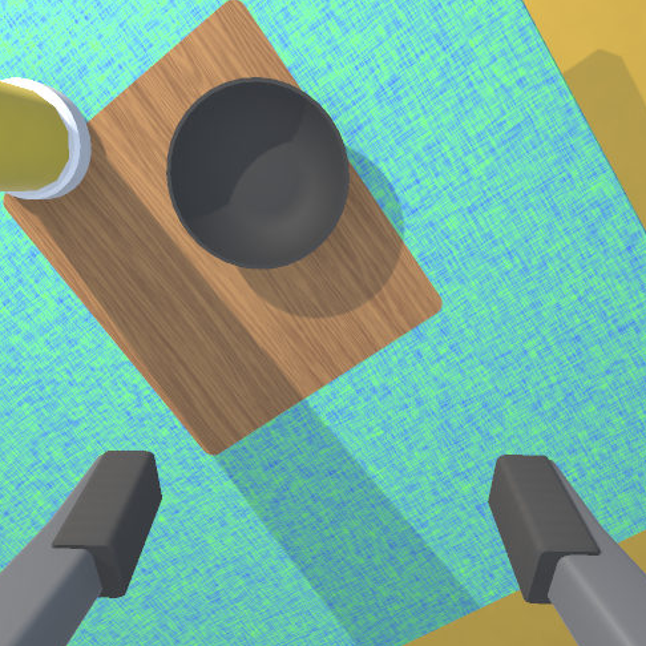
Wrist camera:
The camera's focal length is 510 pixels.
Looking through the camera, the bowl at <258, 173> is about 0.402 m away.
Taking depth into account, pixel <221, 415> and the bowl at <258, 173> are 0.216 m apart.
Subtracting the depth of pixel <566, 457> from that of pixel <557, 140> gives -0.066 m.
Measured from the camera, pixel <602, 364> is 0.430 m away.
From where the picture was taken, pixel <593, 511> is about 0.465 m away.
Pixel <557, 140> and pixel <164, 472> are 0.445 m apart.
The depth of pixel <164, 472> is 0.481 m.
